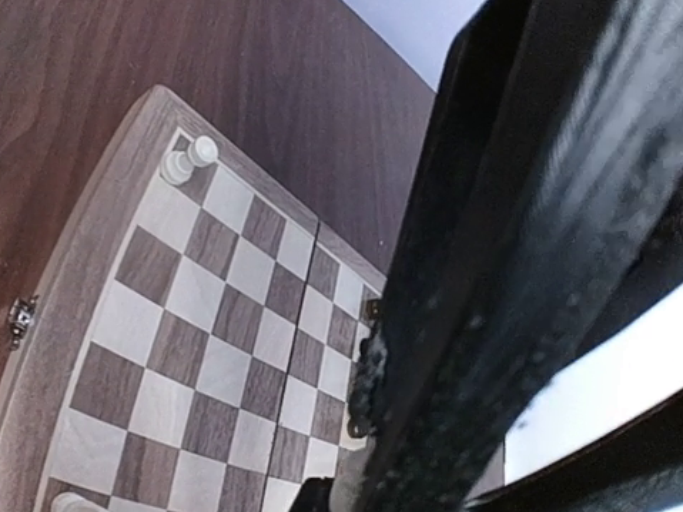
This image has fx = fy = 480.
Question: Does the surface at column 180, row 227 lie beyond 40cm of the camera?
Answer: no

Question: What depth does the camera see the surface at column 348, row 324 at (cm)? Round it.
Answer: 34cm

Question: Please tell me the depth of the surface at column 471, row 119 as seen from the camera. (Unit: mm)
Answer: 75mm

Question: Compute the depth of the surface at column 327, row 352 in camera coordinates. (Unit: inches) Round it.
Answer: 12in

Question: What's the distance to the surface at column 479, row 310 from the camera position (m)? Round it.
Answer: 0.04m

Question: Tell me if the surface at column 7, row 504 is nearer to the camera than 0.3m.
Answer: yes

